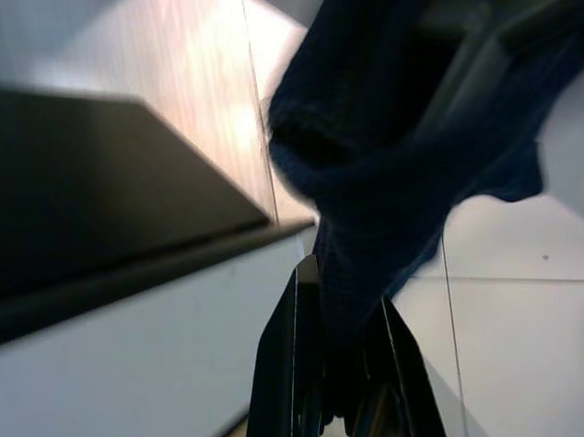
Relative to the camera, the point at (178, 14) sits at a depth of 105.2 centimetres.
The range from the camera to the point at (357, 274) is 7.0 centimetres.
Judging by eye, the point at (216, 66) is 104.2 centimetres from the camera.
Ranking the point at (256, 385) and the point at (238, 68) by depth, the farther comes out as the point at (238, 68).
The direct distance between the point at (256, 385) and the point at (231, 51) works out to 106.1 centimetres.
The point at (239, 200) appears at a camera distance of 100.8 centimetres.
Looking through the camera, the point at (231, 51) is about 100.8 centimetres away.
